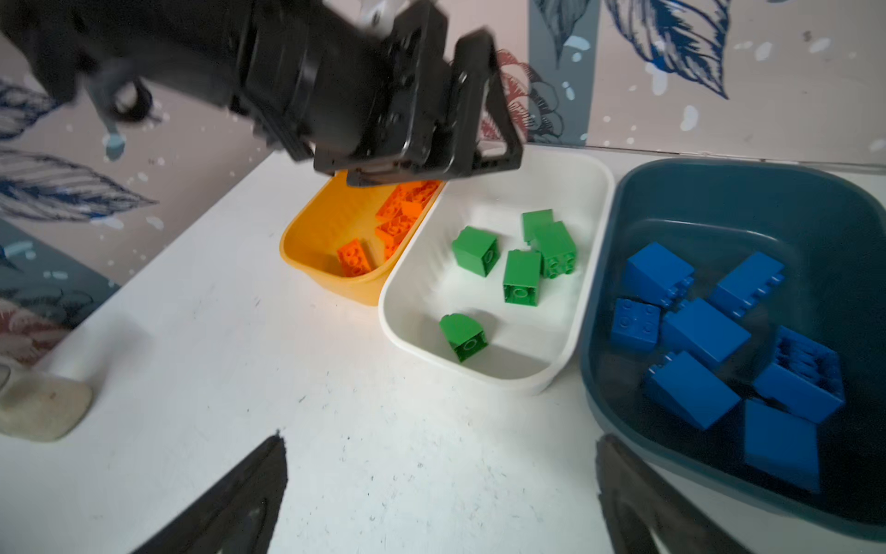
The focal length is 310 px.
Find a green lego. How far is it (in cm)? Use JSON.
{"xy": [524, 262], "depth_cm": 29.4}
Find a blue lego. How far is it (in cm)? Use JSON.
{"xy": [752, 280], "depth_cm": 23.6}
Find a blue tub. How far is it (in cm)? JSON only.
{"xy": [718, 210], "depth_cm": 28.9}
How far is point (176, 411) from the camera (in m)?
0.34
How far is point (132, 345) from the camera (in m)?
0.41
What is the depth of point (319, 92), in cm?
13.1
